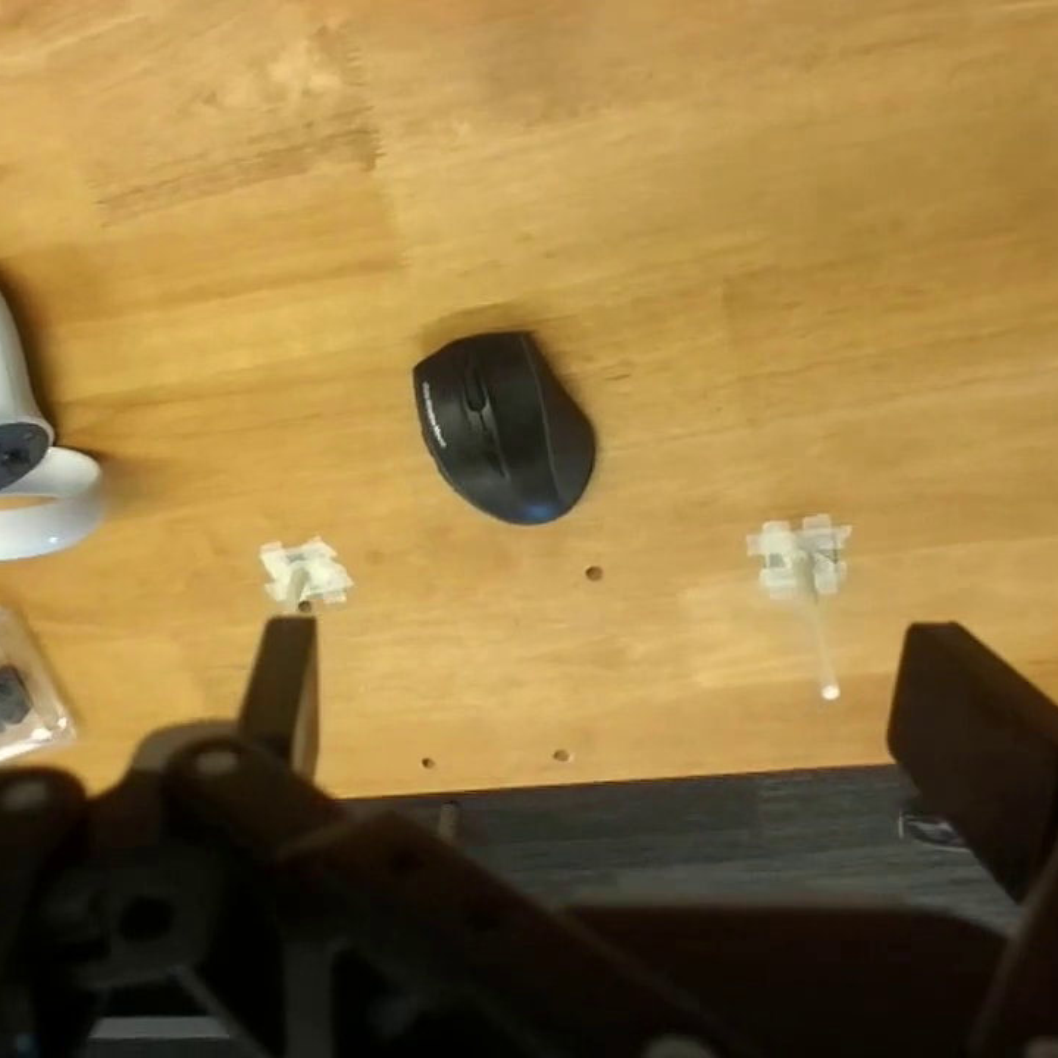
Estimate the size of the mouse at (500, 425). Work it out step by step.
True size ≈ 9.6 cm
Endpoints: (447, 345), (560, 515)
Size in pixels = √((560 − 447)² + (515 − 345)²) = 204 px
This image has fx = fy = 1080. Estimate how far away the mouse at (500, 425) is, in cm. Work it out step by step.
Distance = focal length × true size ÷ size in pixels = 1080 × 9.6 ÷ 204 = 50.8 cm
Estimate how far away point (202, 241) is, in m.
0.49
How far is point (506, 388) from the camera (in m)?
0.47
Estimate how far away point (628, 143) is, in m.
0.43
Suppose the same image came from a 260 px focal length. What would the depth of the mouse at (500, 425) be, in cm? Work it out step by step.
Distance = focal length × true size ÷ size in pixels = 260 × 9.6 ÷ 204 = 12.2 cm
